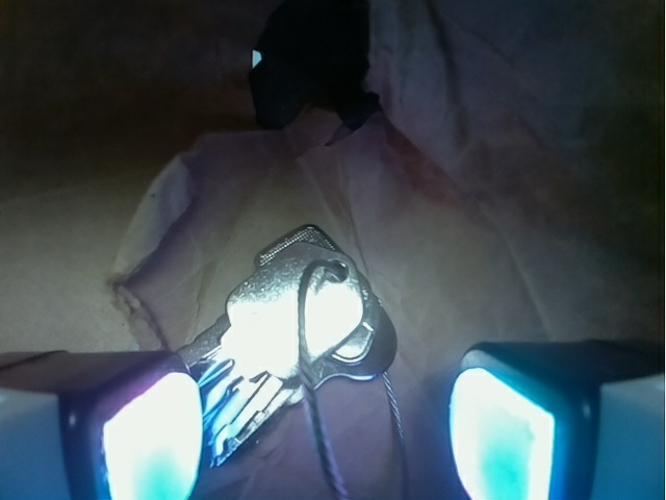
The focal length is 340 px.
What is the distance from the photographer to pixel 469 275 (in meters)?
0.078

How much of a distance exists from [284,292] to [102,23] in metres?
0.073

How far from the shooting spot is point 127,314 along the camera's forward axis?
6.9cm

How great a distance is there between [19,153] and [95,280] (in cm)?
3.6

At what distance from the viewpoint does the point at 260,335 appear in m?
0.072

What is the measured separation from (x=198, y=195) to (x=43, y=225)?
1.39 inches

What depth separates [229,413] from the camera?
0.069 metres

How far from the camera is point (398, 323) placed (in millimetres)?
84

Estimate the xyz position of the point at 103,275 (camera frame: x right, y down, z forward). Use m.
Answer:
(-0.046, 0.004, 0.072)

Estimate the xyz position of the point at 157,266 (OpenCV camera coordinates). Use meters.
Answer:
(-0.032, 0.002, 0.068)

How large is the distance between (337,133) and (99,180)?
5.8 centimetres

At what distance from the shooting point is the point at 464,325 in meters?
0.079

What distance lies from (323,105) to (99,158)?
0.182ft

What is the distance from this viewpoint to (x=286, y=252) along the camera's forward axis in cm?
7.9

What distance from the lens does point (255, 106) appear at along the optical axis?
3.59 inches

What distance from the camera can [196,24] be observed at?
0.078 metres

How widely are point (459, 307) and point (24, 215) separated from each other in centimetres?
10.1

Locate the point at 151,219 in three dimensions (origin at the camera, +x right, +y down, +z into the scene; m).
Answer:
(-0.029, -0.006, 0.060)
